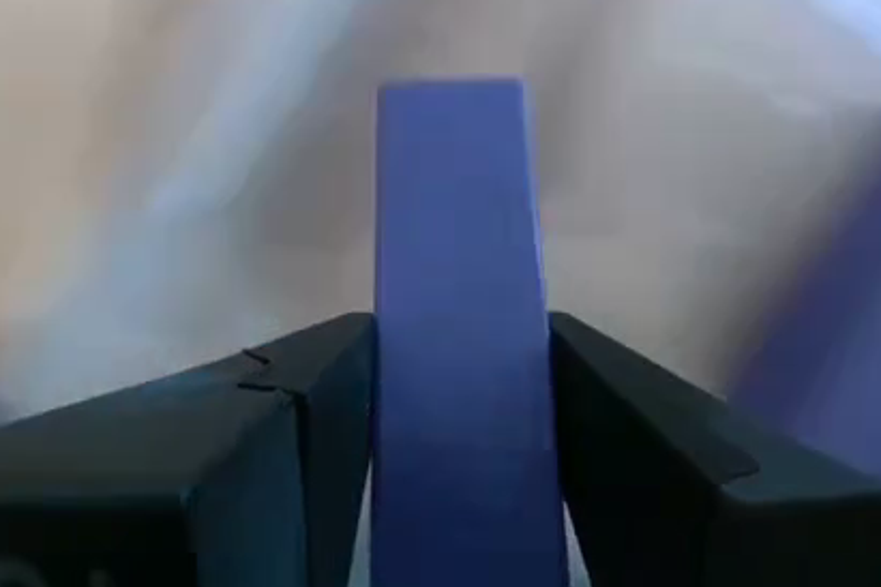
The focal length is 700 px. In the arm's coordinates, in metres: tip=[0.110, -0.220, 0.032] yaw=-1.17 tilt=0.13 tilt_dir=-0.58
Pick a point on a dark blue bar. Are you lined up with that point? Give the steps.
Dark blue bar: pixel (455, 337)
Going straight down, the gripper lands at: (456, 346)
Error right in the image ≈ -0.003 m
Error up in the image ≈ 0.008 m
Image right, in the arm's axes = (cos(yaw), sin(yaw)) = (cos(-1.17), sin(-1.17)) = (0.390, -0.921)
Image up, in the arm's axes = (-sin(yaw), cos(yaw)) = (0.921, 0.390)
Move = error right × image right + error up × image up = -0.003 × (0.390, -0.921) + 0.008 × (0.921, 0.390) = (0.006, 0.006) m
Goal = tip + move = (0.110, -0.220) + (0.006, 0.006) = (0.116, -0.214) m
Length of the move = √(0.006² + 0.006²) = 0.008 m
Lined up (within 0.02 m)? 0.008 < 0.02, so yes
